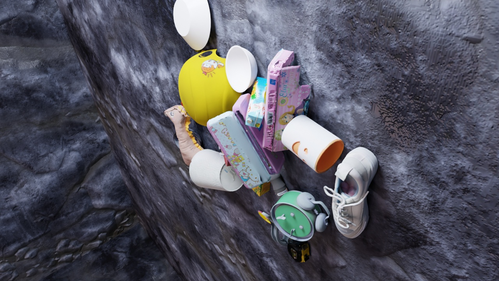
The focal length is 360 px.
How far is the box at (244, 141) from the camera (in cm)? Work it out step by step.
Opposite edges: (226, 111), (269, 181)
Real size across the view ≈ 19.8 cm
Size in the image = √((269 − 226)² + (181 − 111)²) = 82 px
Distance from the camera = focal length × real size / size in the image = 360 × 19.8 / 82 = 86.9 cm
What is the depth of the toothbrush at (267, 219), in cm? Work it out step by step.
Opposite edges: (258, 213), (275, 226)
Real size across the view ≈ 7.1 cm
Size in the image = √((275 − 258)² + (226 − 213)²) = 21 px
Distance from the camera = focal length × real size / size in the image = 360 × 7.1 / 21 = 121.7 cm
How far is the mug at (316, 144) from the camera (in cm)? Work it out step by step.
Opposite edges: (287, 124), (336, 161)
Real size across the view ≈ 13.0 cm
Size in the image = √((336 − 287)² + (161 − 124)²) = 61 px
Distance from the camera = focal length × real size / size in the image = 360 × 13.0 / 61 = 76.7 cm
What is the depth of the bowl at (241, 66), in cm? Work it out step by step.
Opposite edges: (239, 45), (239, 92)
Real size across the view ≈ 11.4 cm
Size in the image = 92 − 45 = 47 px
Distance from the camera = focal length × real size / size in the image = 360 × 11.4 / 47 = 87.3 cm
